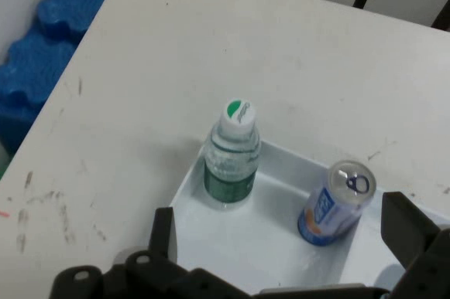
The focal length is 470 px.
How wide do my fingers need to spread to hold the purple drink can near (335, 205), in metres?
0.054 metres
